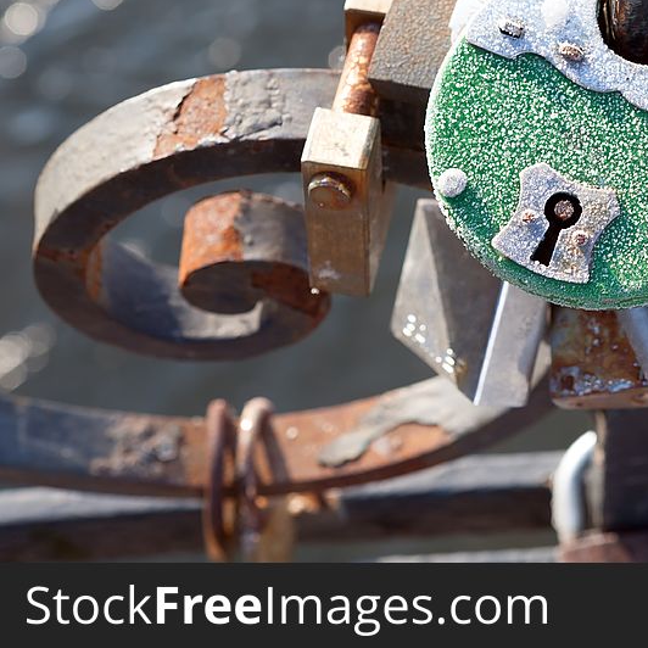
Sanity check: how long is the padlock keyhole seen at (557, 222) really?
1.5 centimeters.
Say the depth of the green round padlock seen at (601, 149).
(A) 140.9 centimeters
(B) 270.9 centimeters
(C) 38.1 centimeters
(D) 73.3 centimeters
(C) 38.1 centimeters
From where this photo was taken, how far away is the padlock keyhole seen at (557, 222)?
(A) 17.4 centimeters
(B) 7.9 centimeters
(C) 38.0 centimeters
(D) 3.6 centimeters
(C) 38.0 centimeters
